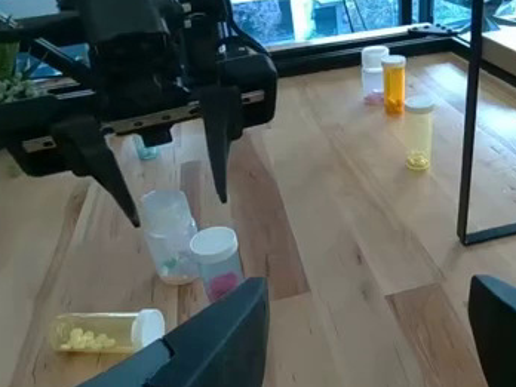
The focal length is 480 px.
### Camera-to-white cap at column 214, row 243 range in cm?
~27.0 cm.

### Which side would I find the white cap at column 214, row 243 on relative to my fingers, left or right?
Left.

